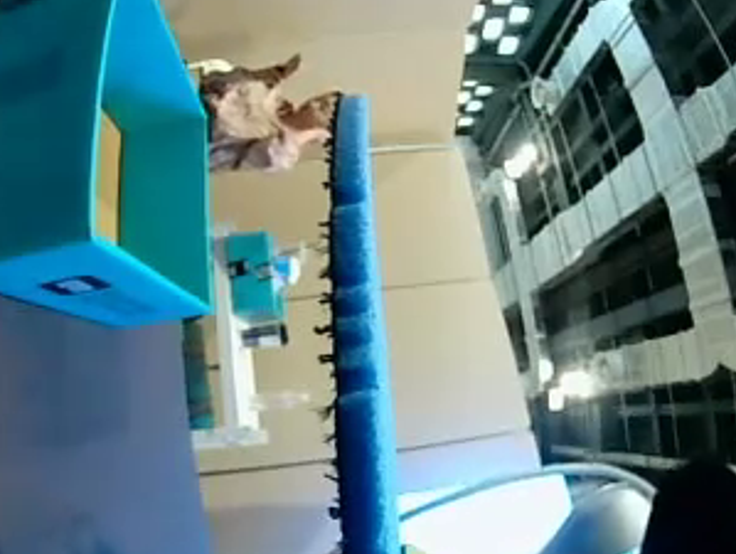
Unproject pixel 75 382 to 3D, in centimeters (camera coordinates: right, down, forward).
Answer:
(-32.4, 10.6, 50.1)

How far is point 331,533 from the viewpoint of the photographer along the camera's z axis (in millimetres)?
2003

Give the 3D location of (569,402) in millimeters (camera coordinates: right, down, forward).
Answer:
(2630, 1589, 6277)

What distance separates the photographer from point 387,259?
2.589 m

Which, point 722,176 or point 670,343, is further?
point 670,343

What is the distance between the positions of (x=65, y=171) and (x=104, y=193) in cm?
35.1

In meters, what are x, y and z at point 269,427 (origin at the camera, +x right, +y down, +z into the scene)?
(-0.437, 0.650, 2.189)

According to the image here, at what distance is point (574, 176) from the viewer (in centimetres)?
608.9

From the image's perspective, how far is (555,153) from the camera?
250.19 inches

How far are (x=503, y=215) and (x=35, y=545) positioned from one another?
733.4cm

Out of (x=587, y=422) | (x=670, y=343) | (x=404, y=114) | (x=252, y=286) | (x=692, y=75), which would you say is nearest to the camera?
(x=252, y=286)

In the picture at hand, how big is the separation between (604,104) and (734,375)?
10.885ft

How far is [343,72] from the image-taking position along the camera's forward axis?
99.75 inches

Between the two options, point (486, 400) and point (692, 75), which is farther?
point (692, 75)

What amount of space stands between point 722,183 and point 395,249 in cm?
361.8

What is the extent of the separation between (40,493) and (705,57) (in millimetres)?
5389

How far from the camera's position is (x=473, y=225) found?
2.700 meters

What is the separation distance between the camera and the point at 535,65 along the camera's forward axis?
6396 mm

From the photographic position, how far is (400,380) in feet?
7.608

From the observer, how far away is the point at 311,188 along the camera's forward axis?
2.740 m

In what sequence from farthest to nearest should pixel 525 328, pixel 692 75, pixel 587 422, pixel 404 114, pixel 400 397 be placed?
pixel 525 328, pixel 587 422, pixel 692 75, pixel 404 114, pixel 400 397

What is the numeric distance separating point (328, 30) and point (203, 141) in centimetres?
189.3

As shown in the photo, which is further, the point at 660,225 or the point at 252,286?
the point at 660,225
